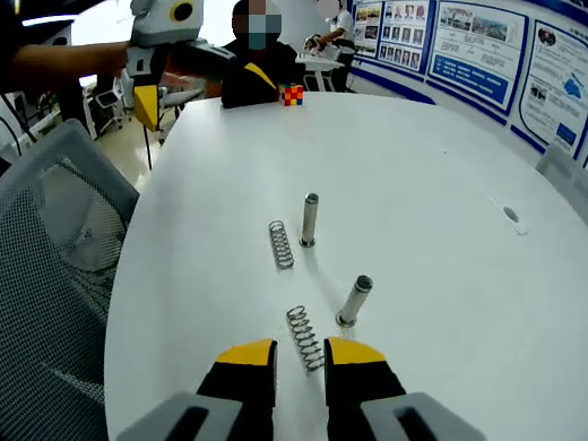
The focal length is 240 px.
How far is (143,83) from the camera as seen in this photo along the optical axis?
0.511ft

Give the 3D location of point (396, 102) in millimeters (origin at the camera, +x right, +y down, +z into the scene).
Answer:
(380, -448, 761)

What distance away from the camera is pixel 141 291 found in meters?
0.19

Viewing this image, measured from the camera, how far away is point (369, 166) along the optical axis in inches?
14.25

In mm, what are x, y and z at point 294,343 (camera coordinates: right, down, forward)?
(0, 92, 163)

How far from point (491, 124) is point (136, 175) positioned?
3.29 m

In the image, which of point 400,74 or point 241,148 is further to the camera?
point 400,74

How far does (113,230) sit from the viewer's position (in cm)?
25.3

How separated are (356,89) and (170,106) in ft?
10.64

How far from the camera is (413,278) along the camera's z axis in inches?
8.21

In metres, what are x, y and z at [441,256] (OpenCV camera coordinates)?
(0.165, 0.039, 0.230)

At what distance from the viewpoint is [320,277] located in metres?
0.21

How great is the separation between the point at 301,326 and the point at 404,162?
343 mm

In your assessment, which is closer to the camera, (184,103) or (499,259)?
(499,259)

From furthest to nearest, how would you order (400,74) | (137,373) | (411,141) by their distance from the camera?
(400,74) → (411,141) → (137,373)

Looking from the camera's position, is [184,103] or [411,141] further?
[184,103]

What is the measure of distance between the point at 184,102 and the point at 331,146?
2.17 metres

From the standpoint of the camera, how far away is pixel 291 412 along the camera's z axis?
0.12 meters

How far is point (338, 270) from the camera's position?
216 millimetres

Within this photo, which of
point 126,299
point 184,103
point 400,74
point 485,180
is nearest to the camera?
point 126,299

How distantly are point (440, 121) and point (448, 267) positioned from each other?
0.67 metres

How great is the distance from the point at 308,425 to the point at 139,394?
12.8cm

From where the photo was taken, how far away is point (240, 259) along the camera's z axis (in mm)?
221
